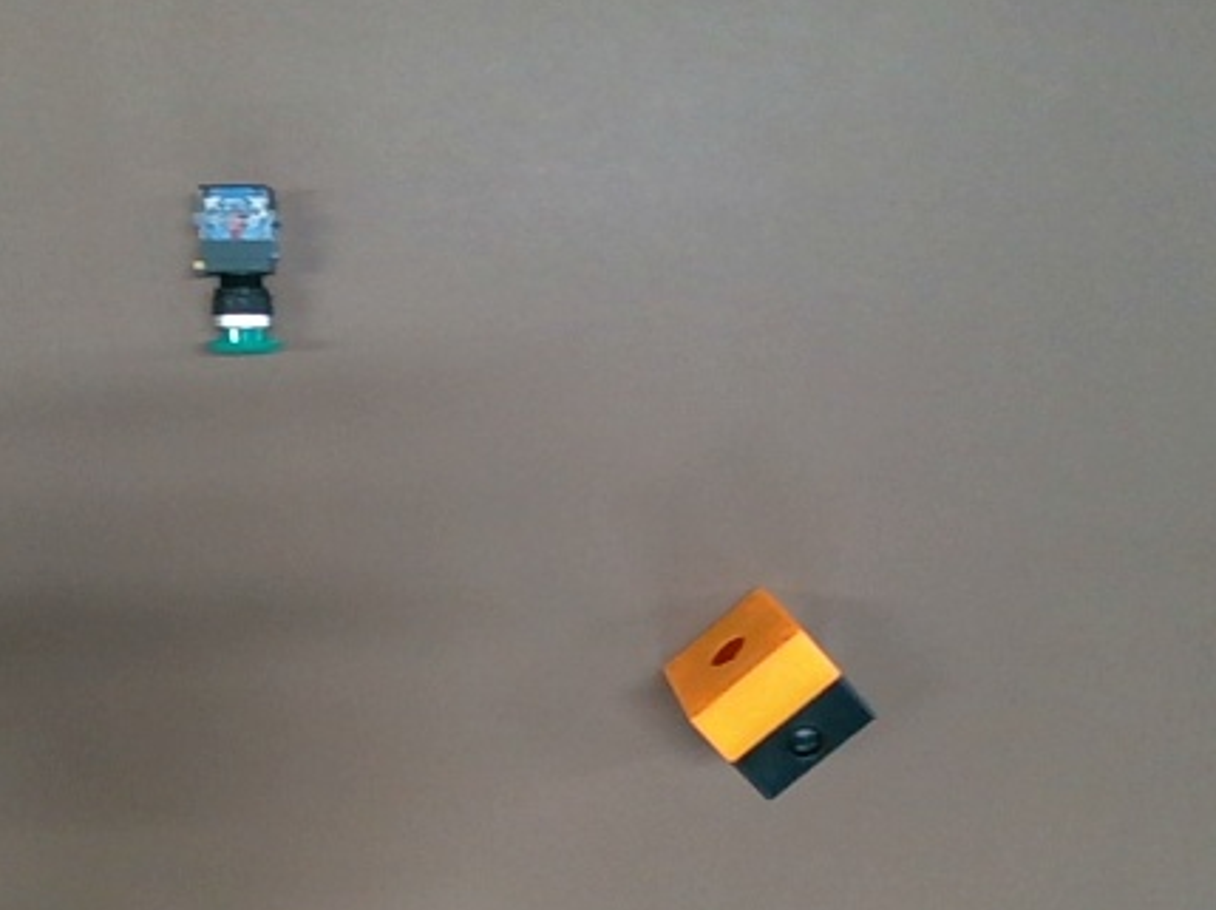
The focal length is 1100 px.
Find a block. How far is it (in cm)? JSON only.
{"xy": [766, 695], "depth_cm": 54.8}
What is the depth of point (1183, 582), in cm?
61.0
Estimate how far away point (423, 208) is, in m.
0.54
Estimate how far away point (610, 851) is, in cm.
66.3
